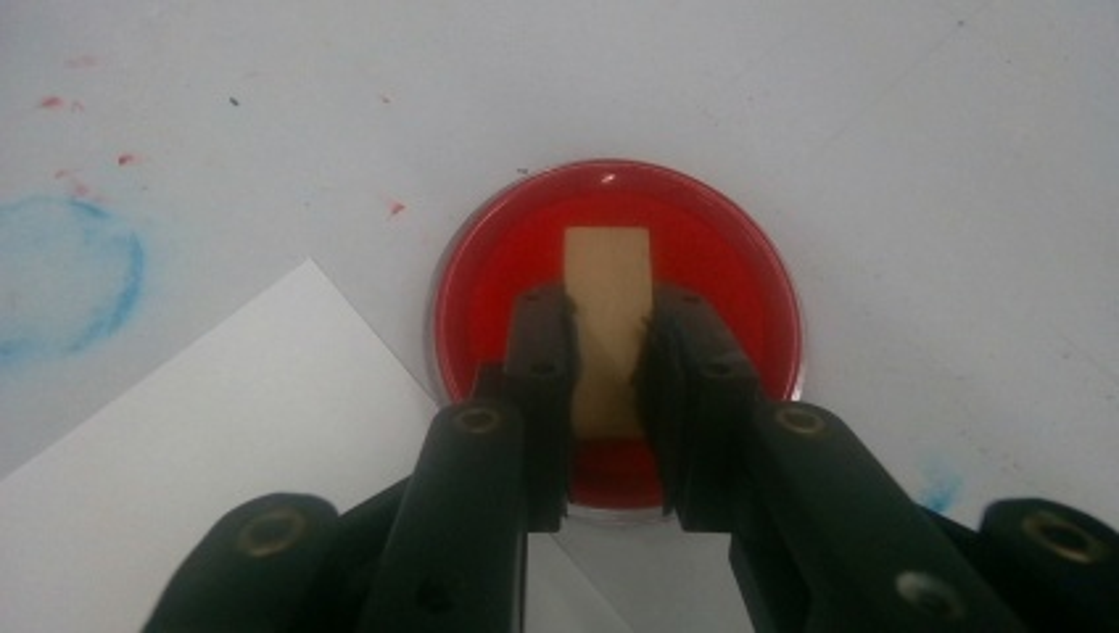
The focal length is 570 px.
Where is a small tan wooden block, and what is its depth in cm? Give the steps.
Position in the image: (608, 270)
Endpoints: (608, 228), (608, 436)
Size in the image = 436 - 228 = 208 px
Physical size ≈ 3.6 cm
Depth = focal length · physical size / size in the image = 570 · 3.6 / 208 = 9.9 cm
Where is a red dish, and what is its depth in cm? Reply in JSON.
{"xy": [713, 251], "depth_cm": 12.5}
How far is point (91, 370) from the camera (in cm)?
12.8
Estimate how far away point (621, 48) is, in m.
0.161
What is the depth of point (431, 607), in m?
0.050
